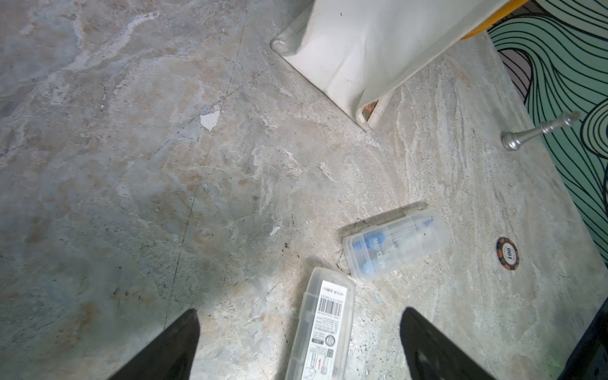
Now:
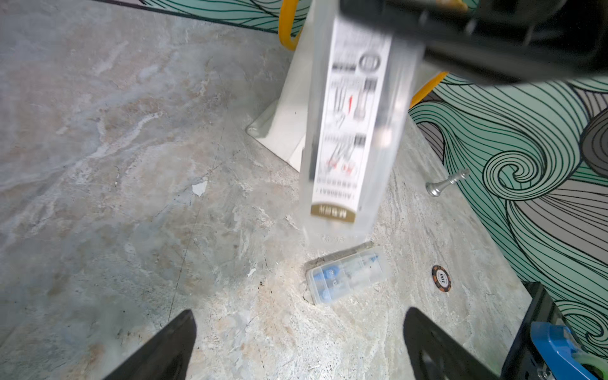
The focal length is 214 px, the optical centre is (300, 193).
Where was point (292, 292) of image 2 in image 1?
[323, 257]
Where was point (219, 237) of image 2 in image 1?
[235, 185]
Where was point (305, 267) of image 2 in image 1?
[341, 230]
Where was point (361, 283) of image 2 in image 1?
[411, 254]
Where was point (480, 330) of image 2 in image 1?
[547, 317]
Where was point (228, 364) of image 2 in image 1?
[245, 336]
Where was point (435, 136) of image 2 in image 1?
[520, 70]
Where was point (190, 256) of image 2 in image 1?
[199, 206]
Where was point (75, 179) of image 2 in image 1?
[49, 98]
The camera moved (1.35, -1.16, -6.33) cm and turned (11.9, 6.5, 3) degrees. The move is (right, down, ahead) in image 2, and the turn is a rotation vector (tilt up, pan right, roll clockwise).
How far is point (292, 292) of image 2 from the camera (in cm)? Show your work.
Same point in image 1: (323, 257)
Lens distortion: small, but non-square pixels can throw off triangulation
Depth by eye: about 25.0 cm
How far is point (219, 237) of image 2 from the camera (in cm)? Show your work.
Same point in image 1: (235, 185)
Lens distortion: small
With the camera's turn undone = (235, 185) rotated by (-11.9, -6.5, -3) degrees = (207, 235)
Parallax in x = 207 - 219 = -12 px
Pixels from centre = 207 - 300 = -93 px
Depth = (focal length * move right - pixels from centre * move ahead) / parallax = (214 * 1.35 - (-93) * (-6.33)) / (-12) = (288.9 - 588.69) / (-12) = -299.79 / (-12) = 25.0 cm
